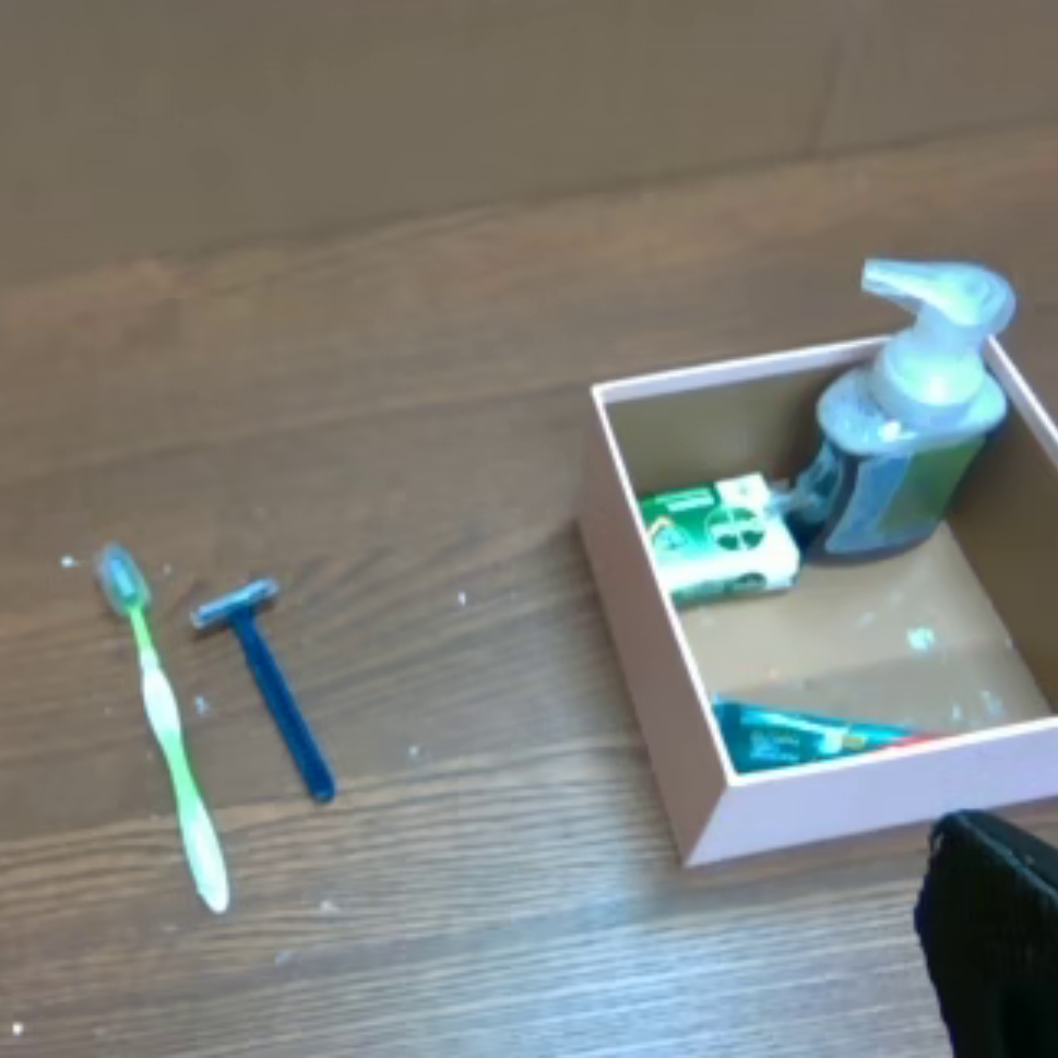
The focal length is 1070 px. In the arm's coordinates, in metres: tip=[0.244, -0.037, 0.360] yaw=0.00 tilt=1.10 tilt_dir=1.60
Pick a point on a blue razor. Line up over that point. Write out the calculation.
Blue razor: at (234, 610)
Spot straight below the gripper: below the image
Gap right in the image ≈ -0.101 m
Gap up in the image ≈ 0.229 m
Image right, in the arm's axes = (cos(yaw), sin(yaw)) = (cos(0.00), sin(0.00)) = (1.000, 0.000)
Image up, in the arm's axes = (-sin(yaw), cos(yaw)) = (0.000, 1.000)
Move = gap right * image right + gap up * image up = -0.101 * (1.000, 0.000) + 0.229 * (0.000, 1.000) = (-0.101, 0.229) m
Goal = tip + move = (0.244, -0.037) + (-0.101, 0.229) = (0.143, 0.192) m
Length of the move = sqrt((-0.101)^2 + 0.229^2) = 0.250 m
Lined up already (within 0.02 m)? 0.250 >= 0.02, so no
